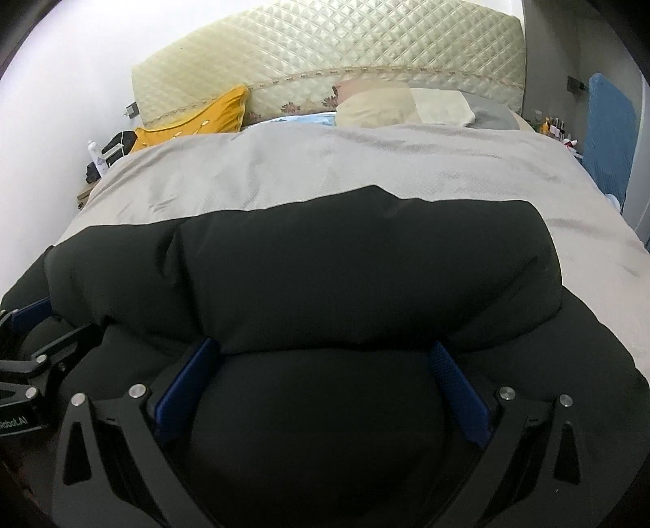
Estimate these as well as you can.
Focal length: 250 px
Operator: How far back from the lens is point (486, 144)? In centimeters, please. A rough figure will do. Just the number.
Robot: 39
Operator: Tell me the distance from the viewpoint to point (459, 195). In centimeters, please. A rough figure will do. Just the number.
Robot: 31
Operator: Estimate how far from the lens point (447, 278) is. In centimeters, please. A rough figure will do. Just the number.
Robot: 9
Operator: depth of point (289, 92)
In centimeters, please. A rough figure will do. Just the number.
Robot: 78
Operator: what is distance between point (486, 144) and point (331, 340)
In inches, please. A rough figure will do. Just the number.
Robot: 21
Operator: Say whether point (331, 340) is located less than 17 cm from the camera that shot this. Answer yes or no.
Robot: yes
